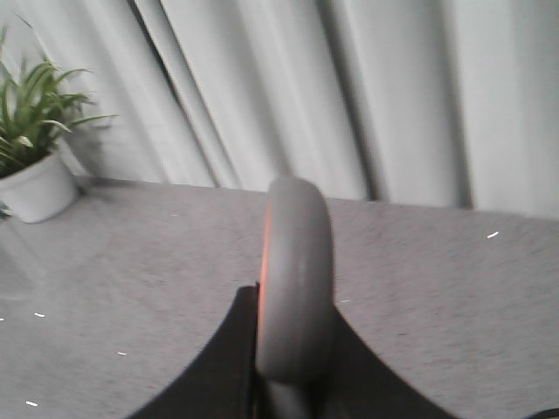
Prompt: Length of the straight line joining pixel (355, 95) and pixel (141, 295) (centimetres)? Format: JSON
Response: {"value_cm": 43.4}

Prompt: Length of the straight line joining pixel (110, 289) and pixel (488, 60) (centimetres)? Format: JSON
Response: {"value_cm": 62.2}

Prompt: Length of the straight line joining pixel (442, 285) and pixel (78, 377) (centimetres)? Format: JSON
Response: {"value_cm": 46.1}

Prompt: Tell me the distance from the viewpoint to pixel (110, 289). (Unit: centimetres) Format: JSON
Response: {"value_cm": 69.2}

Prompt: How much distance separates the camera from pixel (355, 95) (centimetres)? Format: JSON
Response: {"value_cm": 61.1}

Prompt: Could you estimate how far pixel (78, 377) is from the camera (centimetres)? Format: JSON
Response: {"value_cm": 54.6}

